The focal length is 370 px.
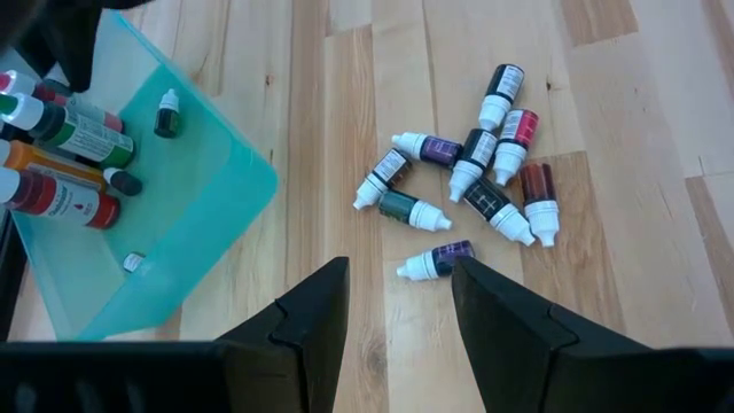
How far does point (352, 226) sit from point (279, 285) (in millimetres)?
71

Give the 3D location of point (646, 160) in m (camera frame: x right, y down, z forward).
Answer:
(0.160, -0.029, 0.212)

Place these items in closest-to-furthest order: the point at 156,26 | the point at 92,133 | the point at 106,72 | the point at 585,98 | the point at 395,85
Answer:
1. the point at 585,98
2. the point at 395,85
3. the point at 92,133
4. the point at 106,72
5. the point at 156,26

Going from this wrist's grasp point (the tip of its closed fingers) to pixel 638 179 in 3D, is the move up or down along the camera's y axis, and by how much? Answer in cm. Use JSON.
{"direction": "up", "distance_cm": 3.7}

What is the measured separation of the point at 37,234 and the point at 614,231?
0.425m

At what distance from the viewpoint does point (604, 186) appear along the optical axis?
216 mm

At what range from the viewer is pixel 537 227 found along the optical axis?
21.0 centimetres

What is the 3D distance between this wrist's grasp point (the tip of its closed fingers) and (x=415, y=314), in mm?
136

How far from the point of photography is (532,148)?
9.33 inches

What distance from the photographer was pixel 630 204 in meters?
0.209

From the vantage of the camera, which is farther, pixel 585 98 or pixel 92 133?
pixel 92 133

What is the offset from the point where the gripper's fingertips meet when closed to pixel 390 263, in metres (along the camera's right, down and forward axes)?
(0.004, 0.017, 0.141)

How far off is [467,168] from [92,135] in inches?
13.12

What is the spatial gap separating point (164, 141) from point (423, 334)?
307mm

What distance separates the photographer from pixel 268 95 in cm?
33.2

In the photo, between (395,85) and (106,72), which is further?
(106,72)

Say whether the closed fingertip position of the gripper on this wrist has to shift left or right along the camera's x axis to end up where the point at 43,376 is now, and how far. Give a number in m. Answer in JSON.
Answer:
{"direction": "left", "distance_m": 0.041}

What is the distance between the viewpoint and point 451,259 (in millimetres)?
221

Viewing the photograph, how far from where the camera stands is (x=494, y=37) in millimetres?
267

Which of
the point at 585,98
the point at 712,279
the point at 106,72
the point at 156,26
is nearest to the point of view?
the point at 712,279

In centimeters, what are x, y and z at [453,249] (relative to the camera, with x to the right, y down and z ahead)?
(5.0, 2.4, 22.2)

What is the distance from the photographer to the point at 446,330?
0.226 metres

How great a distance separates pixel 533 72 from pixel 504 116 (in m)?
0.043

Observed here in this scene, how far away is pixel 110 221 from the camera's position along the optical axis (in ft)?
1.161

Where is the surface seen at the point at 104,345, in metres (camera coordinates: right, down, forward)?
(-0.026, 0.013, 0.036)

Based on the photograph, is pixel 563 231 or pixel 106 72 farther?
pixel 106 72

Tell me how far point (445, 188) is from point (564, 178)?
72mm
